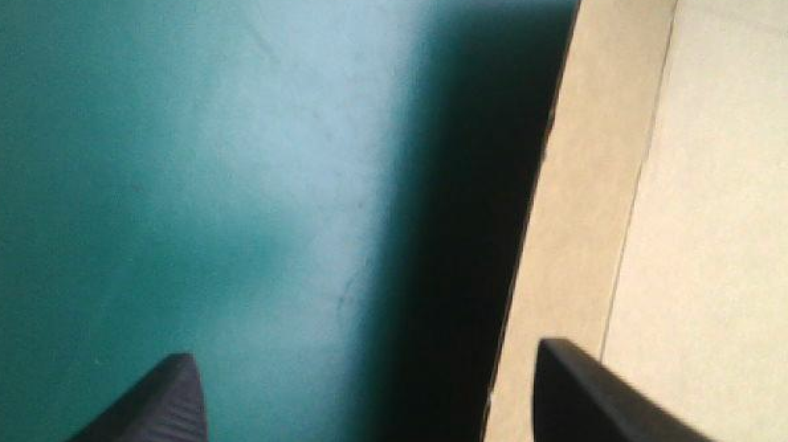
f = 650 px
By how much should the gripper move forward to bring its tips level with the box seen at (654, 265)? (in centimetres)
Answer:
15.5
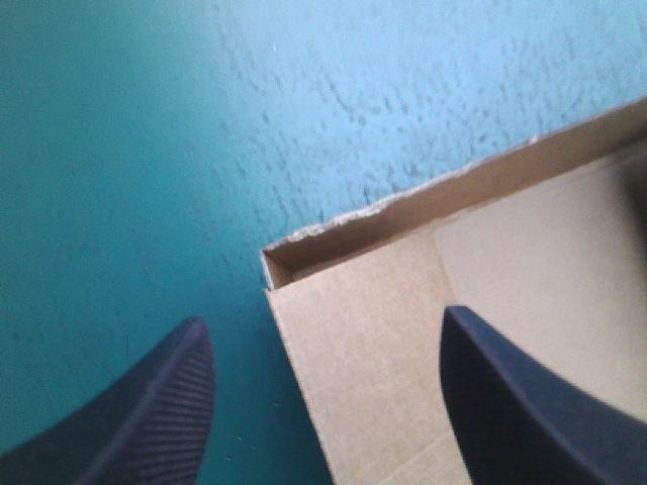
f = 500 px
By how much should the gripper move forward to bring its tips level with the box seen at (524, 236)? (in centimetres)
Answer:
19.6
